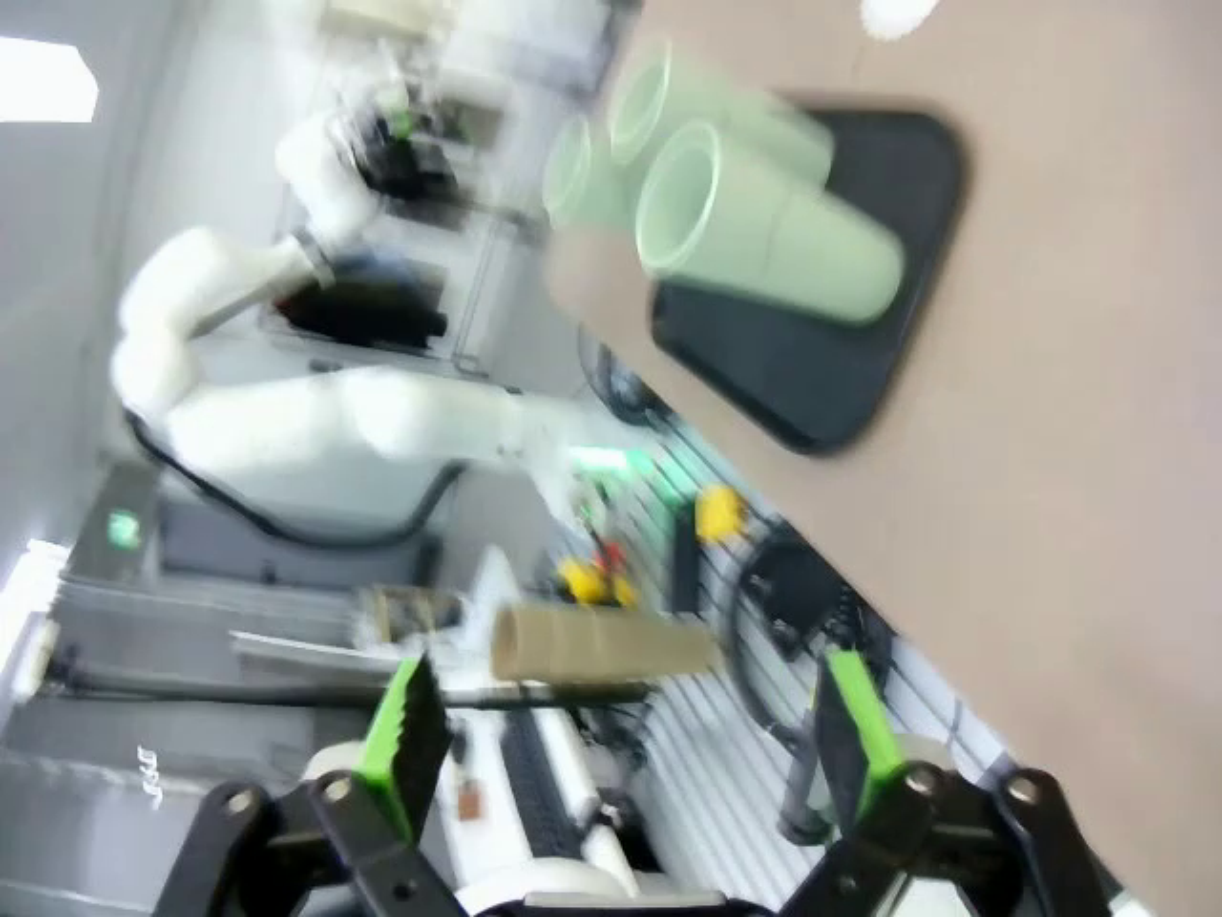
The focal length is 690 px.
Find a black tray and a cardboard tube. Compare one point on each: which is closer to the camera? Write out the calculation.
Black tray: pixel (808, 377), depth ≈ 49.1 cm
Cardboard tube: pixel (545, 640), depth ≈ 67.2 cm
Compare the depths: 49.1 < 67.2
Closer to the camera: black tray
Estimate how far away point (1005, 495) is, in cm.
33.8
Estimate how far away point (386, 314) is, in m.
3.88
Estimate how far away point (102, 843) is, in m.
1.96
